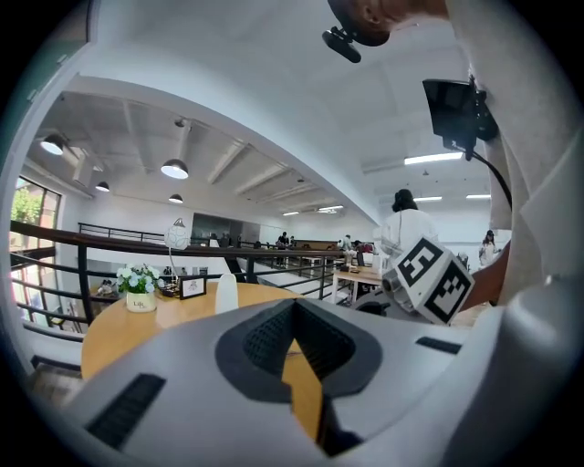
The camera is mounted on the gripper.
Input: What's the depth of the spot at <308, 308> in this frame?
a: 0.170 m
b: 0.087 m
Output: b
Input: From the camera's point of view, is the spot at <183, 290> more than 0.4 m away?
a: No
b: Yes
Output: b
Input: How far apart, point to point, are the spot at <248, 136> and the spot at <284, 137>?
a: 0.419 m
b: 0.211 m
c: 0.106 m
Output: a
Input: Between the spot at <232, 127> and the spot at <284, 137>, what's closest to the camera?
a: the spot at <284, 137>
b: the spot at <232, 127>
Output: b
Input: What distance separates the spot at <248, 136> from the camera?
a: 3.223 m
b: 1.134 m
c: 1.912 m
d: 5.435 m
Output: b
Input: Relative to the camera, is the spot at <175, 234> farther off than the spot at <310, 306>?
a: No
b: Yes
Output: b
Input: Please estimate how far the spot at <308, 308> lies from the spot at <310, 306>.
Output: 0.003 m.
